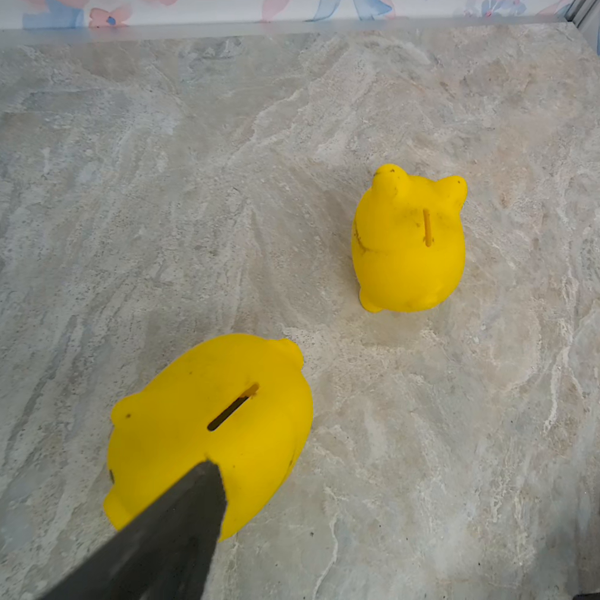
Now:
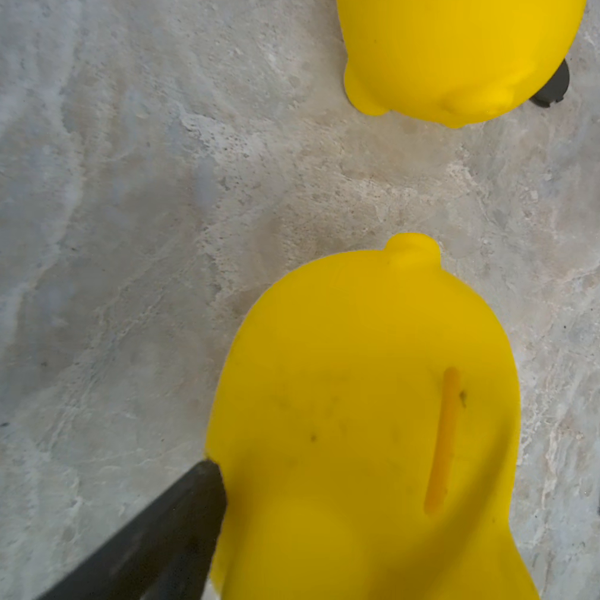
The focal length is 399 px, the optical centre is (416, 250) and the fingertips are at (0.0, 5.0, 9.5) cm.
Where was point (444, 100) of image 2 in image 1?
[407, 303]
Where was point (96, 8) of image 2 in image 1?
[246, 287]
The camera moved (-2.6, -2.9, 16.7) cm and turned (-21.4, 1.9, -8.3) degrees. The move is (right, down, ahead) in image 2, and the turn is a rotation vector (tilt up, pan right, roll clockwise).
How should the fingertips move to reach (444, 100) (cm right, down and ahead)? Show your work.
Same point in image 1: (407, 303)
Lens distortion: small, but non-square pixels can throw off triangulation
Depth by eye ~ 15.0 cm
Right of the camera ~ 1.0 cm
Down from the camera ~ -5.3 cm
Offset = (right, down, depth) - fingertips = (1.0, -5.3, 15.0) - (0.0, 5.0, 9.5) = (1.0, -10.3, 5.5) cm
Would the fingertips close on that exact spot? no
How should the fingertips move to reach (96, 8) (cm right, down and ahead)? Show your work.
Same point in image 1: (246, 287)
Lens distortion: small
Corrected for the turn = (246, 287) rotated by (21.4, -1.9, 8.3) degrees = (229, 106)
Parallax in x = 229 - 96 = 133 px
Pixels from centre = 229 - 416 = -187 px
Depth = (focal length * move right - pixels from centre * move ahead) / parallax = (399 * (-2.6) - (-187) * 16.7) / 133 = (-1037.4 - (-3122.9)) / 133 = 2085.5 / 133 = 15.7 cm
Right of the camera ~ -12.6 cm
Down from the camera ~ -9.0 cm
Offset = (right, down, depth) - fingertips = (-12.6, -9.0, 15.7) - (0.0, 5.0, 9.5) = (-12.6, -14.0, 6.2) cm
Would the fingertips close on that exact spot? no
